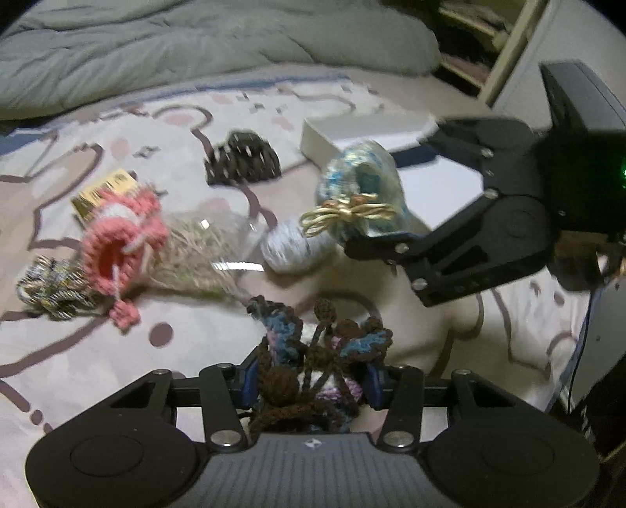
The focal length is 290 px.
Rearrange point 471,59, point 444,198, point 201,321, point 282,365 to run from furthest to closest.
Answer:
point 471,59, point 444,198, point 201,321, point 282,365

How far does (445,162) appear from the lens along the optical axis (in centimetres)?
47.6

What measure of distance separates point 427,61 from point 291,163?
1.047 metres

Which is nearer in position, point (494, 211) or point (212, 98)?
point (494, 211)

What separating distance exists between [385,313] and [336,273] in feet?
0.189

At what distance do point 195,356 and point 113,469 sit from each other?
0.167m

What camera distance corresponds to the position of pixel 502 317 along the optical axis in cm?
28.2

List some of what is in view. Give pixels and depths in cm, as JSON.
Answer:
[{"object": "pink crochet pouch", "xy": [121, 238], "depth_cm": 17.3}, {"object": "bed", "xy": [98, 351], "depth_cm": 18.1}]

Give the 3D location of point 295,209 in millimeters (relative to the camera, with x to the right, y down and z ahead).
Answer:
(-18, -83, 314)

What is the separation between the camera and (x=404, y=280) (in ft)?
0.942

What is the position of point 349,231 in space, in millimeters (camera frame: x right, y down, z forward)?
(23, -33, 181)

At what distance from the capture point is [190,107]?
392mm

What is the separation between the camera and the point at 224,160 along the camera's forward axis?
0.982ft

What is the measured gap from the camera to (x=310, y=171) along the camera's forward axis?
36.5cm

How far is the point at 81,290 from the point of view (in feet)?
0.590

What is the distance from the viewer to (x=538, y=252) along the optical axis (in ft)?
0.361

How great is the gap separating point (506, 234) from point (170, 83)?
0.713 meters

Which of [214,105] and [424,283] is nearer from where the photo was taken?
[424,283]
